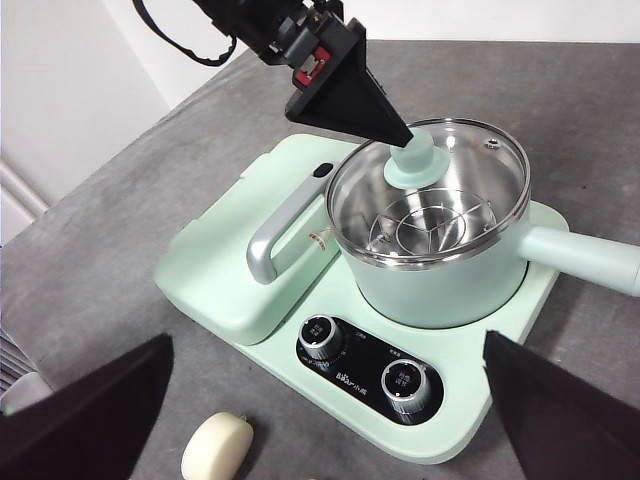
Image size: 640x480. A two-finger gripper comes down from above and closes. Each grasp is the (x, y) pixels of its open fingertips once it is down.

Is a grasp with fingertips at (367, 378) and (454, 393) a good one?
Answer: Yes

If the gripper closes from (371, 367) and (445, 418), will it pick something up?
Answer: Yes

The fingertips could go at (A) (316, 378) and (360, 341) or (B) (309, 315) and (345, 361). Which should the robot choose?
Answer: B

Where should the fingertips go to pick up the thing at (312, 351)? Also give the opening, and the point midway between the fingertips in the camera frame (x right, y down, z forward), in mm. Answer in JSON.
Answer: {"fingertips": [[301, 360], [343, 319]], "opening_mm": 50, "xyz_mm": [-5, 87, 386]}

